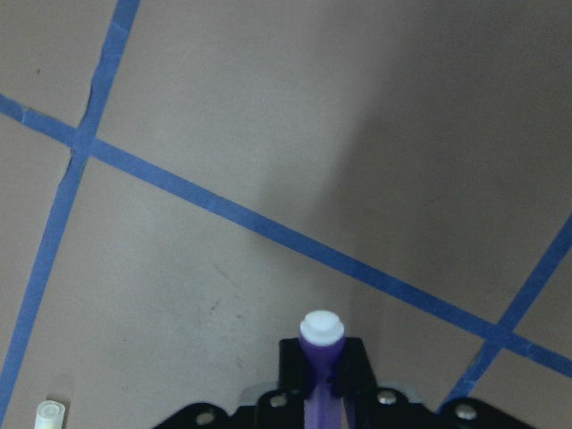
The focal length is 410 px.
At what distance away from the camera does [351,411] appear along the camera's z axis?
108mm

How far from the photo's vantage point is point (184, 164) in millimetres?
211

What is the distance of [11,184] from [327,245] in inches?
6.73

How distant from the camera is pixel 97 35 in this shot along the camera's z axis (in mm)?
197

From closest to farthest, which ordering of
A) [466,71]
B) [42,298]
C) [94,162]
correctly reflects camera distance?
[466,71] → [94,162] → [42,298]

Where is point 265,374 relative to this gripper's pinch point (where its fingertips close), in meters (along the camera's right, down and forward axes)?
(-0.026, 0.035, 0.081)

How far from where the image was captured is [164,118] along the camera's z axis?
20.6 centimetres

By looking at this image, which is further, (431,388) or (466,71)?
(431,388)

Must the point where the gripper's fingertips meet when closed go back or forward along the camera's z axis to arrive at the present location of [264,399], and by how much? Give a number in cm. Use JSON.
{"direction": "back", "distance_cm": 4.6}

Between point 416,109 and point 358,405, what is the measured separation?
14.0 cm

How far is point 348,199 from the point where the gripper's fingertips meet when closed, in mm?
85

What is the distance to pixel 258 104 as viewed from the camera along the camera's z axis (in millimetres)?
201

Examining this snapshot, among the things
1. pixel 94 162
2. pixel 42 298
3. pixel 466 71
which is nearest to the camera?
pixel 466 71

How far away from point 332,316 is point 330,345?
0.011m

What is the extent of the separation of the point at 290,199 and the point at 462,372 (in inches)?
5.45

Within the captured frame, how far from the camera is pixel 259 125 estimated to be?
0.670 ft

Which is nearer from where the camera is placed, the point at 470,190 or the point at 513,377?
the point at 470,190

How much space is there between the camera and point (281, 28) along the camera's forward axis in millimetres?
192

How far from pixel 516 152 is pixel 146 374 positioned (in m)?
0.236

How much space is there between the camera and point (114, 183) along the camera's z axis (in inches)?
8.51

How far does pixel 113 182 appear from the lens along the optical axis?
216 millimetres

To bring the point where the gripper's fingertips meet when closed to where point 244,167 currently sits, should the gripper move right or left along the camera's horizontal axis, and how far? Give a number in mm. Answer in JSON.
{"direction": "left", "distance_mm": 35}

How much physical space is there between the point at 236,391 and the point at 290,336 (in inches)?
1.98

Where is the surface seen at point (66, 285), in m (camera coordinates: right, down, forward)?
(-0.125, 0.039, 0.234)

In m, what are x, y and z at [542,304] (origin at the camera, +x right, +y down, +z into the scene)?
(0.135, 0.047, 0.220)

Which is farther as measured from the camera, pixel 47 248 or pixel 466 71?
pixel 47 248

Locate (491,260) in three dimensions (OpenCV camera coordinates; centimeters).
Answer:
(10.5, 2.3, 21.5)
